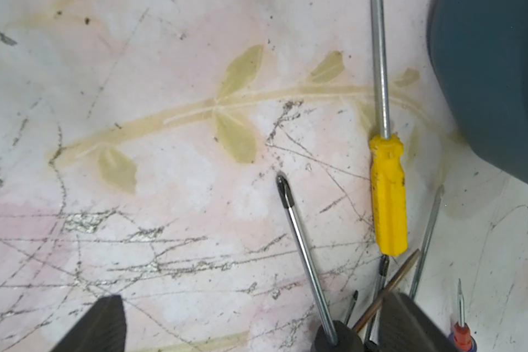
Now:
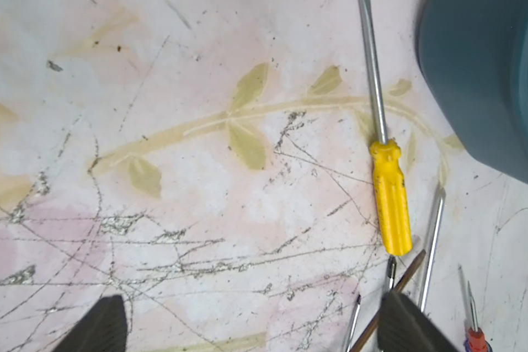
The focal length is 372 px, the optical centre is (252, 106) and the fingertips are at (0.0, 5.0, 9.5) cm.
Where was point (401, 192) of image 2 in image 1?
[400, 191]
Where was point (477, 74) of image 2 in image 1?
[498, 68]
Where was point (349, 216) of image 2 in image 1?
[343, 213]
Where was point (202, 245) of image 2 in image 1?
[181, 243]
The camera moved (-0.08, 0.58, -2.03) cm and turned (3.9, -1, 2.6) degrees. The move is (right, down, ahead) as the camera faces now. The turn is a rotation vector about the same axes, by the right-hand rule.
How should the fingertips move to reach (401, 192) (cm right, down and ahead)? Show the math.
In image 1: (400, 191)
Lens distortion: small
Without the rotation = (400, 191) rotated by (-3.9, 1, -2.6) degrees = (415, 212)
Disparity in y = 212 - 192 = 20 px
Pixels from centre = 212 - 106 = 106 px
Depth = (focal length · move down - pixels from centre · move ahead) / disparity = (372 · 0.58 - 106 · (-2.03)) / 20 = (215.76 - (-215.18)) / 20 = 430.94 / 20 = 21.5 cm
Right of the camera ≈ 8.6 cm
Down from the camera ≈ 4.7 cm
From the fingertips = (right, down, depth) - fingertips = (8.6, 4.7, 21.5) - (0.0, 5.0, 9.5) = (8.6, -0.3, 12.0) cm
Is that point where the fingertips would close? no
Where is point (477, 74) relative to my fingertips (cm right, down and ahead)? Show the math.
In image 1: (498, 68)
Lens distortion: small
Without the rotation = (498, 68) rotated by (-3.9, 1, -2.6) degrees = (505, 82)
Disparity in x = 505 - 477 = 28 px
Pixels from centre = 505 - 252 = 253 px
Depth = (focal length · move right - pixels from centre · move ahead) / disparity = (372 · (-0.08) - 253 · (-2.03)) / 28 = (-29.76 - (-513.59)) / 28 = 483.83 / 28 = 17.3 cm
Right of the camera = (x - centre x) · depth / focal length = (477 - 252) · 17.3 / 372 = 10.5 cm
Down from the camera = (y - centre y) · depth / focal length = (74 - 106) · 17.3 / 372 = -1.5 cm
From the fingertips = (right, down, depth) - fingertips = (10.5, -1.5, 17.3) - (0.0, 5.0, 9.5) = (10.5, -6.5, 7.8) cm
Is that point where the fingertips would close? no
